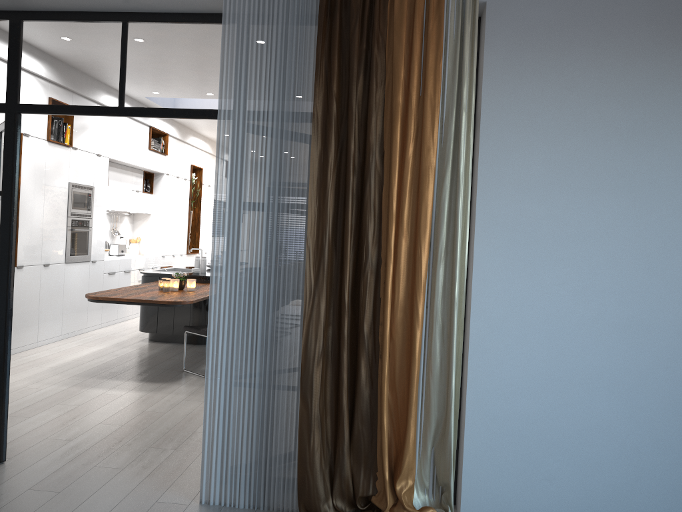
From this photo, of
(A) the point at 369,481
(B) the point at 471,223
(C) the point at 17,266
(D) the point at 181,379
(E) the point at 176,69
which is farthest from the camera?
(C) the point at 17,266

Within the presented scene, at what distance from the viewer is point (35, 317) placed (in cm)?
677

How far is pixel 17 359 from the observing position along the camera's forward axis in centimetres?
618

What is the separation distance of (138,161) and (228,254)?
6687 mm

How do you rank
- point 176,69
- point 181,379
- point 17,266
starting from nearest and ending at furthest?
point 176,69
point 181,379
point 17,266

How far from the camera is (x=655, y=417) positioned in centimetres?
297

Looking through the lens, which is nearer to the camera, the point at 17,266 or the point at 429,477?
the point at 429,477

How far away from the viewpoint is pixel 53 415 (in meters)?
4.46

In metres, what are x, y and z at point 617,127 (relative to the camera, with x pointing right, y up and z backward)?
(1.40, 0.57, -2.98)

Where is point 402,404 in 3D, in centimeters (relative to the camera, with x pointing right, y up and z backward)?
(31, -83, -298)

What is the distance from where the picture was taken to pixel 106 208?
8719 millimetres

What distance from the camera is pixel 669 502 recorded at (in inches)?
117

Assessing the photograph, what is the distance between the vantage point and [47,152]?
269 inches

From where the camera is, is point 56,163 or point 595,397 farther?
point 56,163

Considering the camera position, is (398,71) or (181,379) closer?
(398,71)

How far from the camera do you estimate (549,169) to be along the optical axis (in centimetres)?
302

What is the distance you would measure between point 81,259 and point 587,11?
22.1 feet

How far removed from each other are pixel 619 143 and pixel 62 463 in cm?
365

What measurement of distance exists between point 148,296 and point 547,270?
12.9ft

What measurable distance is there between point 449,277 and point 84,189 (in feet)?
20.1

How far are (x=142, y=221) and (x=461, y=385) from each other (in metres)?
8.24

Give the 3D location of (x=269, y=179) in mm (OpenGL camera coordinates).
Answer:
(-380, 326, -3132)

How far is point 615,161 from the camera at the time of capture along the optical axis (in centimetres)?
298
